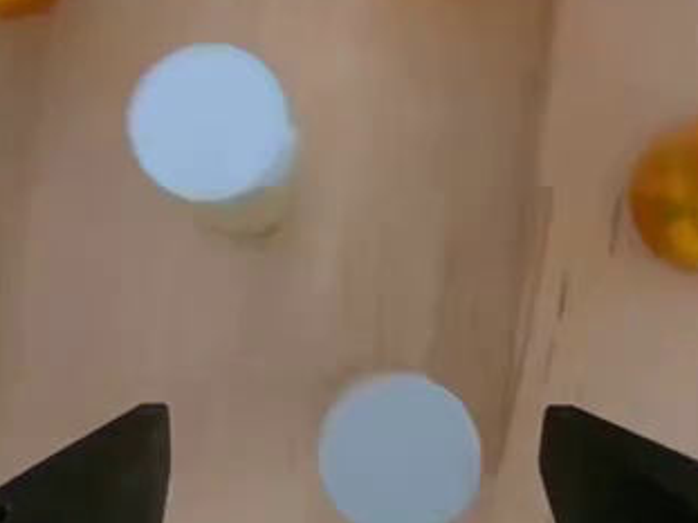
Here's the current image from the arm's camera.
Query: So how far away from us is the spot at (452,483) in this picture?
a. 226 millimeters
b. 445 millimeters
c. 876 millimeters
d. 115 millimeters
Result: d
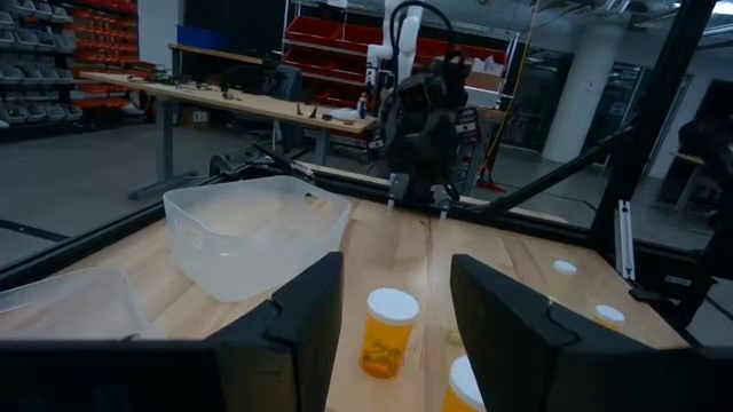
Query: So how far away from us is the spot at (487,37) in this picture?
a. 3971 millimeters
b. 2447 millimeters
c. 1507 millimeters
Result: a
